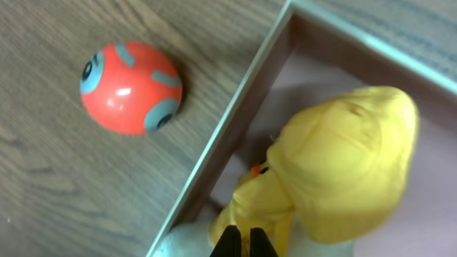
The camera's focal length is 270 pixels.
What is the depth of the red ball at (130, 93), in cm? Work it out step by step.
Physical size: about 5.3 cm
Edge pixels: (130, 42), (130, 134)
Size in pixels = 134 - 42 = 92 px
Depth = focal length * physical size / size in pixels = 270 * 5.3 / 92 = 15.6 cm
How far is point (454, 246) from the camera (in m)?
0.179
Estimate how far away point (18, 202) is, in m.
0.247
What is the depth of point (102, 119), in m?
0.154
